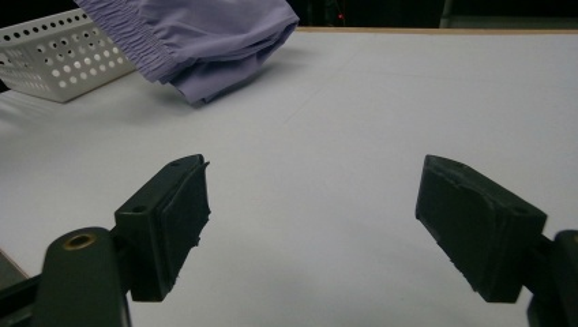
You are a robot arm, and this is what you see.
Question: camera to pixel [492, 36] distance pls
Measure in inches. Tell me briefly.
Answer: The camera sees pixel [492, 36] at a depth of 15.4 inches.

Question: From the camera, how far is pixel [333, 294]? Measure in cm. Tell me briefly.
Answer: The z-distance from the camera to pixel [333, 294] is 14.7 centimetres.

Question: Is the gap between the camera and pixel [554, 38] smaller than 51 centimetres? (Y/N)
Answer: Y

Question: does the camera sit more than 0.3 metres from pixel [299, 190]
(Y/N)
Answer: N

